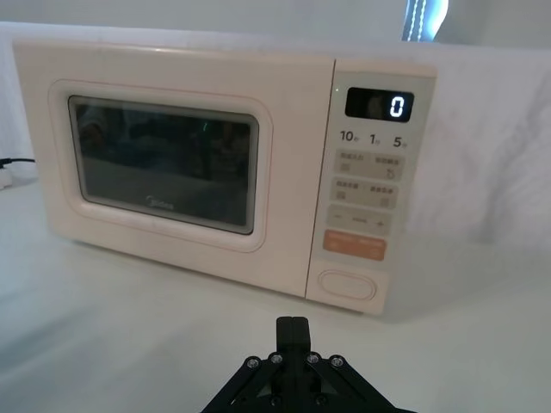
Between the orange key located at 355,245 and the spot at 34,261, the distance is 378 millimeters.
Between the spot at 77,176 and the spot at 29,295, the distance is 140 millimeters.
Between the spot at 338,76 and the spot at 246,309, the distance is 245 millimeters.
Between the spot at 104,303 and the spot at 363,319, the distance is 273 millimeters.
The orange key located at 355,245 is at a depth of 325 millimeters.
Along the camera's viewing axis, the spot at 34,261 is 406 millimeters out.
